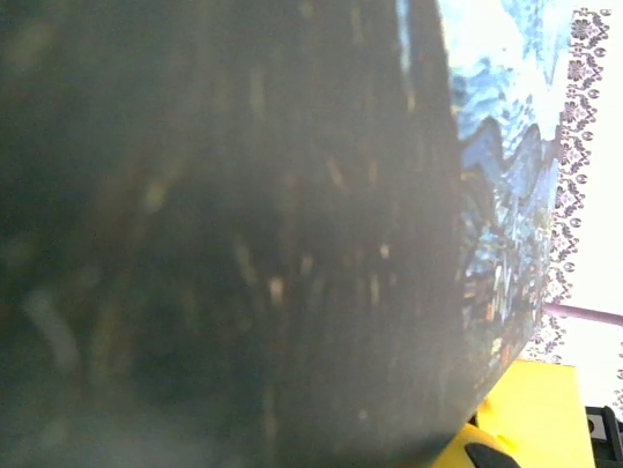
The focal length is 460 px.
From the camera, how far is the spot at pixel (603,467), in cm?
16.1 cm
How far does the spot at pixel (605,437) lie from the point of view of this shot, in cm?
17.4 cm
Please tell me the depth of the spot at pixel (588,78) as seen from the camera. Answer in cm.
61.9 cm
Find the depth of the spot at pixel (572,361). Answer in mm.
583 mm
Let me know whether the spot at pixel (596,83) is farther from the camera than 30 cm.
Yes
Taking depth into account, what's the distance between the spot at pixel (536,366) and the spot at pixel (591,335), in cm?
55.5 cm
